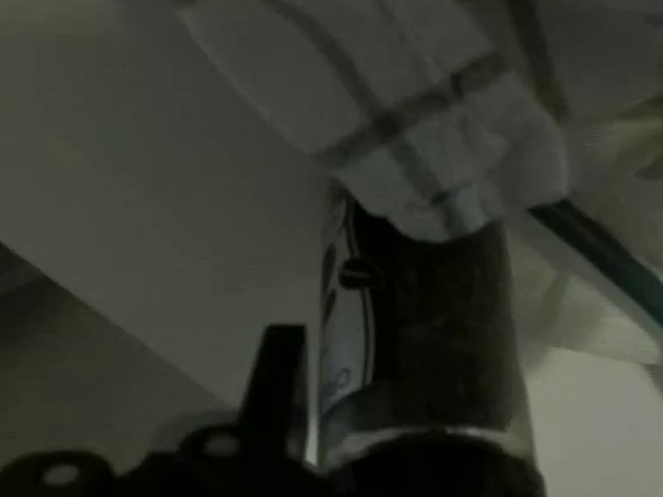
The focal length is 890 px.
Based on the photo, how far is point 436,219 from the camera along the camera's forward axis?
15.9 centimetres

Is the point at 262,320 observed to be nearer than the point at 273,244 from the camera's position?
No

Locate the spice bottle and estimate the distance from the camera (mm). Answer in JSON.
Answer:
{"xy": [439, 331], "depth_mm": 168}

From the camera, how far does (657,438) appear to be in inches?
12.45

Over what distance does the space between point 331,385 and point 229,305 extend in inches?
3.68

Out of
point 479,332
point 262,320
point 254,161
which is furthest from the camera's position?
point 262,320

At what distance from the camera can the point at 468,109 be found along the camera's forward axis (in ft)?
0.47

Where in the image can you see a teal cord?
(658, 294)

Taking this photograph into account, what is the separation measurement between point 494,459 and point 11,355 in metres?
1.15

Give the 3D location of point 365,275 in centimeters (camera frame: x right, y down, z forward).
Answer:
(0.7, 0.5, 17.7)

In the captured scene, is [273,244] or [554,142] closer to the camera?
[554,142]

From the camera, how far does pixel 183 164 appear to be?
21.4 cm

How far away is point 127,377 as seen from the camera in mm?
1078

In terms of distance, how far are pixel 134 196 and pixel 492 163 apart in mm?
106

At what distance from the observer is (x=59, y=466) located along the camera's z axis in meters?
0.11

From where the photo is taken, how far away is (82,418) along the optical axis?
3.573ft

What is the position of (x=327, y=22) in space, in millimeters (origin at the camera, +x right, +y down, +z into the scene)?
(0, -34, 136)

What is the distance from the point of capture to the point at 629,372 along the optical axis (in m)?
0.28
